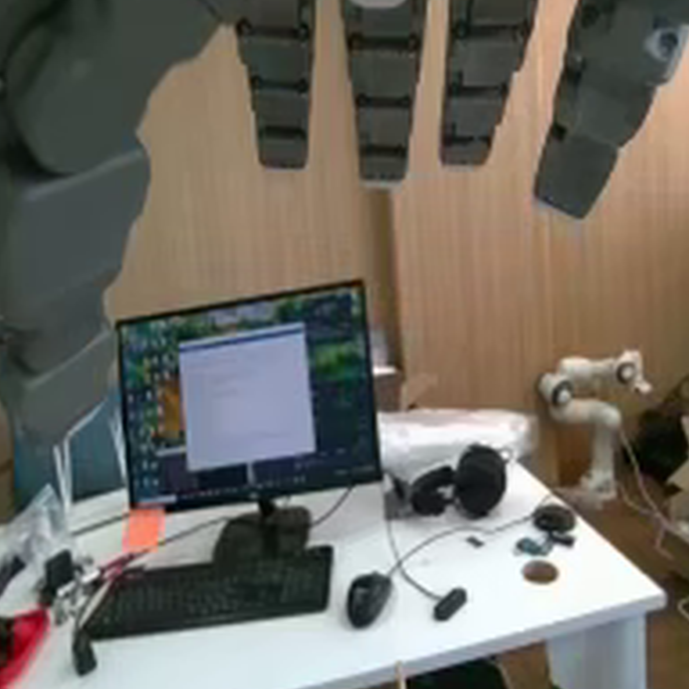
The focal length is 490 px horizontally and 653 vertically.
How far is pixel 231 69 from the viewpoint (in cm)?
261.4

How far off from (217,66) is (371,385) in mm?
2098

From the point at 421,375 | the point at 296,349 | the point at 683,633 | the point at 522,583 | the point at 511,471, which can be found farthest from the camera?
the point at 421,375

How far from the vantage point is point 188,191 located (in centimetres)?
263.8

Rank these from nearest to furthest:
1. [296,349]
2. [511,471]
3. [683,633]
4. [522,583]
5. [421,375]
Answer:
[522,583] → [296,349] → [511,471] → [683,633] → [421,375]

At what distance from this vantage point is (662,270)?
282.4cm

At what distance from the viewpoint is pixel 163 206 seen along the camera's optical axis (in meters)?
2.632

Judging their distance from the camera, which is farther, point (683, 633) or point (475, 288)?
point (475, 288)

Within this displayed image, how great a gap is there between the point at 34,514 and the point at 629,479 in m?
2.967

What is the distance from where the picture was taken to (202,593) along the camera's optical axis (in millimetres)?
899

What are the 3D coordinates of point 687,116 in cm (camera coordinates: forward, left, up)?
(271.9, -194.7, 97.7)

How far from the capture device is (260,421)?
1042 mm

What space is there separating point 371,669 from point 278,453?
0.420 meters

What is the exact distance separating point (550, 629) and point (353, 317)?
559 mm

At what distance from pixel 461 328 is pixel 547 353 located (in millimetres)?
518

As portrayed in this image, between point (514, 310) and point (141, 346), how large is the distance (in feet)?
6.916

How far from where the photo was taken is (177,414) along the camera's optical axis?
105.5 cm

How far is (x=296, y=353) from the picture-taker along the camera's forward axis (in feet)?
3.411

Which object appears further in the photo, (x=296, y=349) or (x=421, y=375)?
(x=421, y=375)

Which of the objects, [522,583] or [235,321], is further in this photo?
[235,321]

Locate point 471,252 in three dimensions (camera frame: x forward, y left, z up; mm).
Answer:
(2605, -679, 368)

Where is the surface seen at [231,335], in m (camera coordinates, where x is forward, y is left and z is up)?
(1.050, 0.239, 0.014)

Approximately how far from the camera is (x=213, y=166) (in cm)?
264.0
